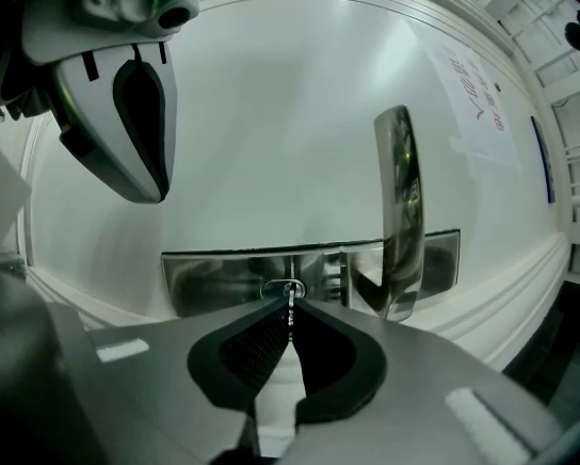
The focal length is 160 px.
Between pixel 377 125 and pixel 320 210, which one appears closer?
pixel 377 125

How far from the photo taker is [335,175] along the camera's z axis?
136mm

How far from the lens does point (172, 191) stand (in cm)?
14.2

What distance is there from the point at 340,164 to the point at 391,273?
10.2 cm

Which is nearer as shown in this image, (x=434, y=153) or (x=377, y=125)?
(x=377, y=125)

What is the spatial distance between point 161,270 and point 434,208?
29.8cm

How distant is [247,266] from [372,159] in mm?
150

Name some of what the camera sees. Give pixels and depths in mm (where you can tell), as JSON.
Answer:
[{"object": "keyhole", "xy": [282, 289], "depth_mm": 131}, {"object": "key", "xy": [290, 310]}]

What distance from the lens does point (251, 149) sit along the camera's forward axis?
13.6 centimetres

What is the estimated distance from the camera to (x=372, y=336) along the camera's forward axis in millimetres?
64

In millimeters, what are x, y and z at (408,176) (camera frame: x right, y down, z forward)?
(61, -28, 67)

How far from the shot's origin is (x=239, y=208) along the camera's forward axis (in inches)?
5.54

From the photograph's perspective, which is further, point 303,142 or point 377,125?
point 303,142

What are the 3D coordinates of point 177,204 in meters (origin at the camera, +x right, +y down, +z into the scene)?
(-0.113, -0.026, 0.142)

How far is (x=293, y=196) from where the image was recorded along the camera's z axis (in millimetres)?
138

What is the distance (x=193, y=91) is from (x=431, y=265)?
1.074ft

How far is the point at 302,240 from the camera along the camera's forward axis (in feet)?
0.462

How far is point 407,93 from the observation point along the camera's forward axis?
0.402ft
